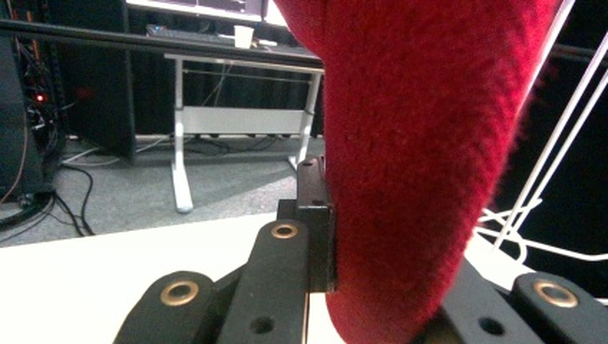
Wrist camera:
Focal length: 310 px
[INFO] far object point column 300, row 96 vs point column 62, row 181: point column 300, row 96
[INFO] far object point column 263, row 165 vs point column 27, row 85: point column 263, row 165
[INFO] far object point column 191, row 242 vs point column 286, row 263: point column 191, row 242
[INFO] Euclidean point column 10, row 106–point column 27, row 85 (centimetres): 41
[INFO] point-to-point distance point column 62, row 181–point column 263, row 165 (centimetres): 103
